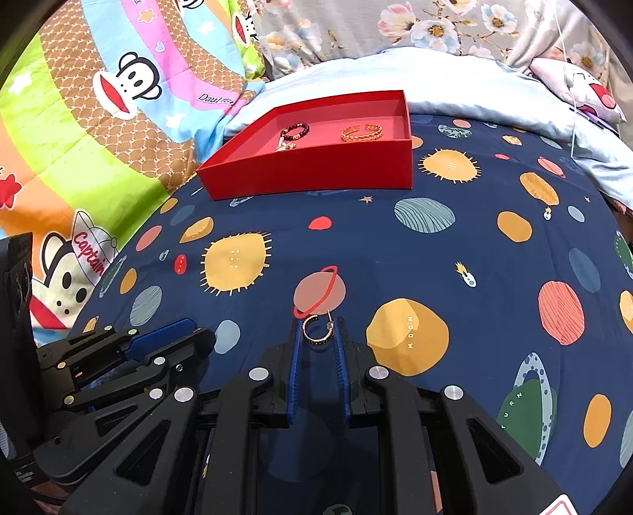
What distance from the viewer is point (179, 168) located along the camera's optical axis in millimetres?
392

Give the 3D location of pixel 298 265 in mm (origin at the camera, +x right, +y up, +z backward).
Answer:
(-14, 1, -181)

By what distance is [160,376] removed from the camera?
95mm

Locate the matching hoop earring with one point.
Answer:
[318,330]

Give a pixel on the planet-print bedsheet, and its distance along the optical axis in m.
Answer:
(395, 246), 0.168 m

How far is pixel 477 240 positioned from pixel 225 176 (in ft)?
0.838

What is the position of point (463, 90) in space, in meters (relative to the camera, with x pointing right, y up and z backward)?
(0.303, 0.369, -0.344)

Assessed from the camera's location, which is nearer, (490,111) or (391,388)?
(391,388)

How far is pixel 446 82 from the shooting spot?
398mm

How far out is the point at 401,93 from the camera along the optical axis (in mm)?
305

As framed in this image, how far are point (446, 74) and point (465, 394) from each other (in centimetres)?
82.9

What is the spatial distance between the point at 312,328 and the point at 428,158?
0.222 metres

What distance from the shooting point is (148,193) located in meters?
0.338

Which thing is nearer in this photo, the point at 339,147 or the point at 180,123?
the point at 339,147

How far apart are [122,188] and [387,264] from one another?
425 millimetres

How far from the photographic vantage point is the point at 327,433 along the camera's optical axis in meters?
0.103

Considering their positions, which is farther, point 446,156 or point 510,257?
point 446,156

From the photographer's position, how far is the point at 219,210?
0.267 m

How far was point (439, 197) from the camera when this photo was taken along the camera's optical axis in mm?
190
